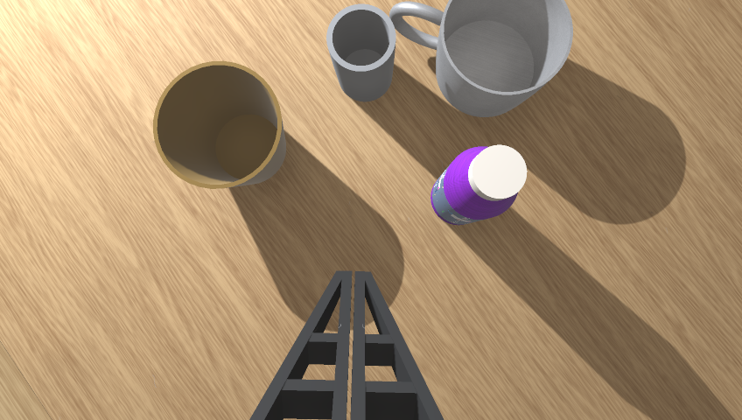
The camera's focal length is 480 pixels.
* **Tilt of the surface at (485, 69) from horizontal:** 0°
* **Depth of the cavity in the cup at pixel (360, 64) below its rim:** 7 centimeters
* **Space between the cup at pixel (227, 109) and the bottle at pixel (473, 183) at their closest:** 12 centimeters
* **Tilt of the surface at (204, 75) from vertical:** 10°
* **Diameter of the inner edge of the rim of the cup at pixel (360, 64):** 4 centimeters
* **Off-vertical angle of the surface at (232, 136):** 90°
